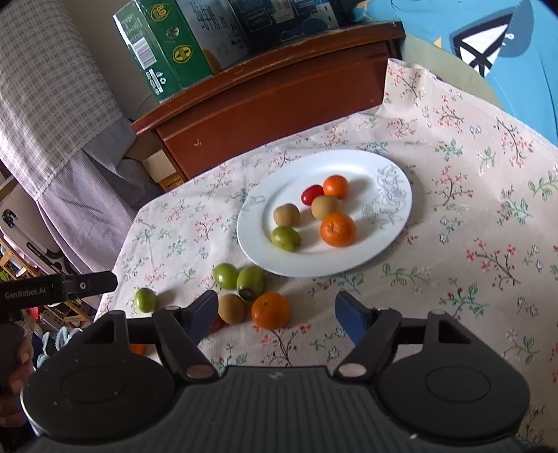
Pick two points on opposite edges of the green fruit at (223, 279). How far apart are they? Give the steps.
True size ≈ 2.6 cm
Edge pixels: (222, 288), (227, 263)
Apparent size = √((227 − 222)² + (288 − 263)²) = 25 px
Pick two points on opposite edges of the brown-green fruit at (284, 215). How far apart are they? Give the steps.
True size ≈ 2.8 cm
Edge pixels: (273, 215), (300, 215)
Apparent size = 300 − 273 = 27 px
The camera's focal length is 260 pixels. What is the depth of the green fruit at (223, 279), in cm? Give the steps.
Depth = focal length × true size ÷ apparent size = 260 × 2.6 ÷ 25 = 27.0 cm
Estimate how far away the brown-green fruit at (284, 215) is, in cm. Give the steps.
Depth = focal length × true size ÷ apparent size = 260 × 2.8 ÷ 27 = 27.0 cm
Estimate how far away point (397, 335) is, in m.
0.077
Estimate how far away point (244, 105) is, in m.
0.390
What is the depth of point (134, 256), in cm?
39.3
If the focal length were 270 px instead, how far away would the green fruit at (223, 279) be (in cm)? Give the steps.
Depth = focal length × true size ÷ apparent size = 270 × 2.6 ÷ 25 = 28.1 cm
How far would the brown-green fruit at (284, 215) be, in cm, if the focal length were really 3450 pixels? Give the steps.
Depth = focal length × true size ÷ apparent size = 3450 × 2.8 ÷ 27 = 357.8 cm
